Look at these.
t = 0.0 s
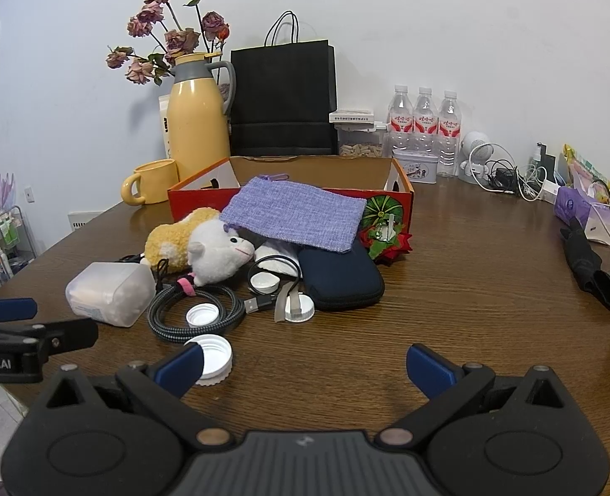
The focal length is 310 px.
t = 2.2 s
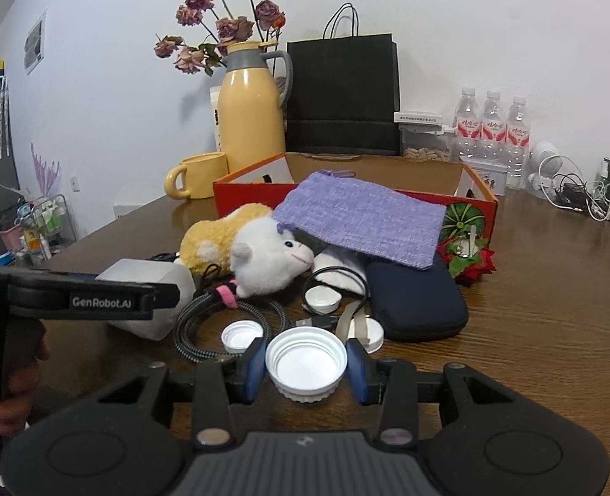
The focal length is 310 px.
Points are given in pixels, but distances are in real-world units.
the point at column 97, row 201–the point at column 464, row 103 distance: 158 centimetres
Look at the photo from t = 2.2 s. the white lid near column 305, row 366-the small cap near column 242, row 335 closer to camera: the white lid
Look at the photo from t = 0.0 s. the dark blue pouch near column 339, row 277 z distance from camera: 28 centimetres
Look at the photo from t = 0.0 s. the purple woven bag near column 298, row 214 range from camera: 33 centimetres
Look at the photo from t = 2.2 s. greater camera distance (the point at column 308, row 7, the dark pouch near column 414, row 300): the point at column 308, row 7
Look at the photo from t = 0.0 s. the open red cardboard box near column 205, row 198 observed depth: 40 centimetres
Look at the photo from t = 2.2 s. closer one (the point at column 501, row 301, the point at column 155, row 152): the point at column 501, row 301
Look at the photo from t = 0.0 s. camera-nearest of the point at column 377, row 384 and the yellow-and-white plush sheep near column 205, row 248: the point at column 377, row 384
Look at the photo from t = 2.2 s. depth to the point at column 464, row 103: 60 centimetres
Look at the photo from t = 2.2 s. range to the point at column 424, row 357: 19 centimetres
